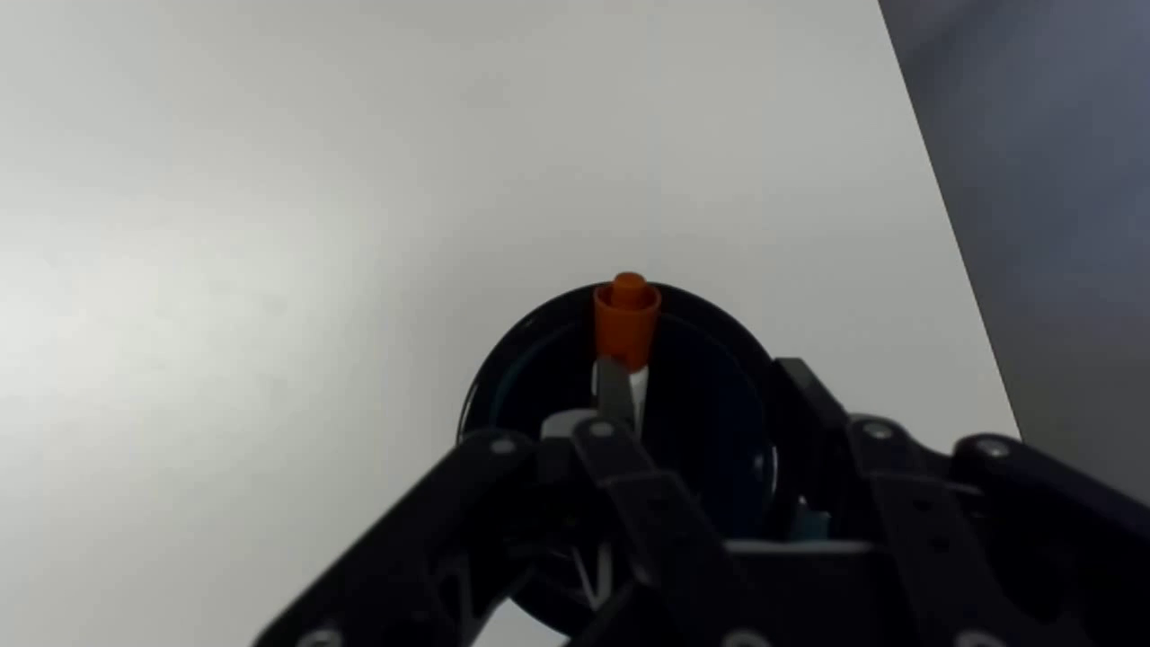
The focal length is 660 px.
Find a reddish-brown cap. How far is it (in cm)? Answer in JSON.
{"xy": [629, 299], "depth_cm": 18.5}
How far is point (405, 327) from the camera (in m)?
0.28
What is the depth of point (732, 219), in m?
0.32
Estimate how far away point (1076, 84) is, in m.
0.78
